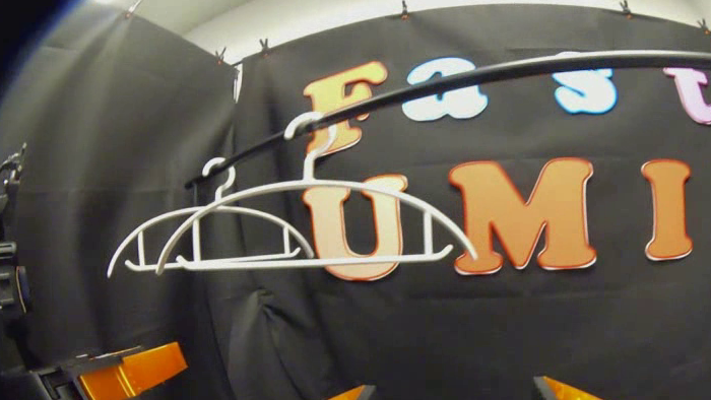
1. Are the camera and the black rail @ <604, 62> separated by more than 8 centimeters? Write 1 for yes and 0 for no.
1
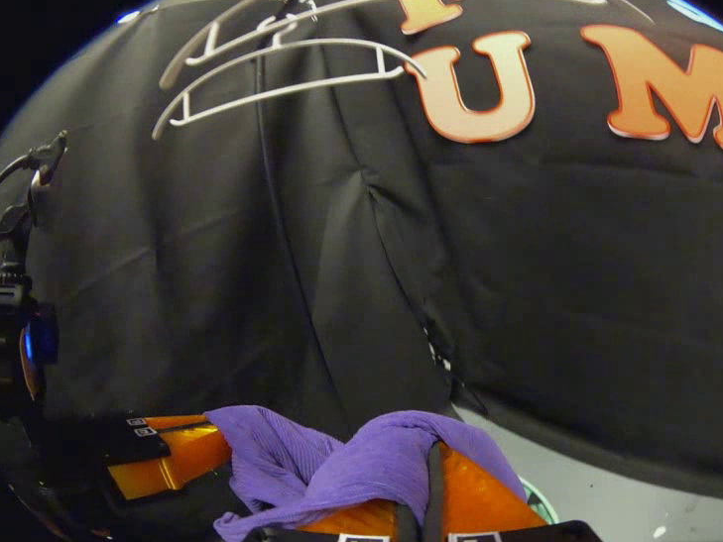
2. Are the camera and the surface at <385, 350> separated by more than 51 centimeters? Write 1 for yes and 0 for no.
1
